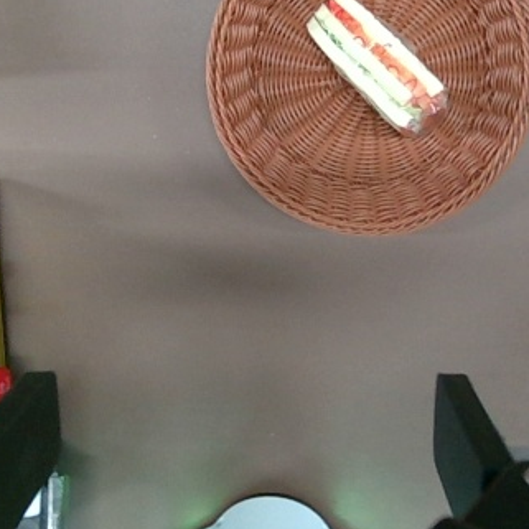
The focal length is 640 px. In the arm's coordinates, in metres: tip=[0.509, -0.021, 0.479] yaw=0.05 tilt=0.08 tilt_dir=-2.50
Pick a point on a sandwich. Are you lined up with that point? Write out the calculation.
Sandwich: pixel (379, 61)
Going straight down, the gripper lands at: (316, 131)
Offset right in the picture ≈ 0.054 m
Offset up in the picture ≈ 0.067 m
Picture right, in the arm's axes = (cos(yaw), sin(yaw)) = (cos(0.05), sin(0.05)) = (0.999, 0.050)
Picture up, in the arm's axes = (-sin(yaw), cos(yaw)) = (-0.050, 0.999)
Move = offset right · picture right + offset up · picture up = 0.054 · (0.999, 0.050) + 0.067 · (-0.050, 0.999) = (0.051, 0.070) m
Target = tip + move = (0.509, -0.021) + (0.051, 0.070) = (0.560, 0.049) m
Distance to move = √(0.051² + 0.070²) = 0.087 m
Lined up (within 0.02 m)? 0.087 ≥ 0.02, so no
